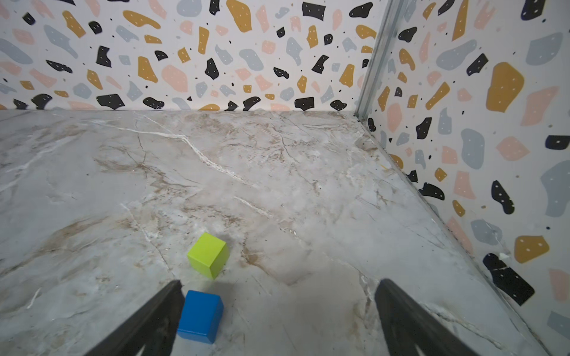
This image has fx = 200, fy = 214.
hand lined up w/ the green cube to within 2 inches? Return JSON. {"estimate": false}
if the hand moves 1 inch straight ahead, does it still fall short of the green cube
Return JSON. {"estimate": true}
